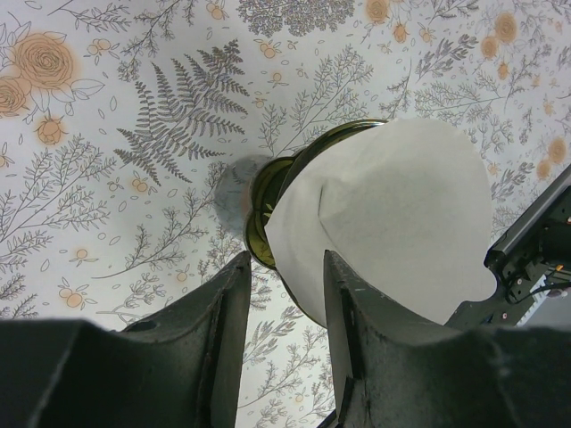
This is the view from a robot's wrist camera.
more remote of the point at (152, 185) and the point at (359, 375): point at (152, 185)
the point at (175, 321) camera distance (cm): 7.8
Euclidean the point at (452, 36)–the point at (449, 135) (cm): 35.8
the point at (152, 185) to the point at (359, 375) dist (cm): 29.4
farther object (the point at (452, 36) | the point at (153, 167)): point at (452, 36)
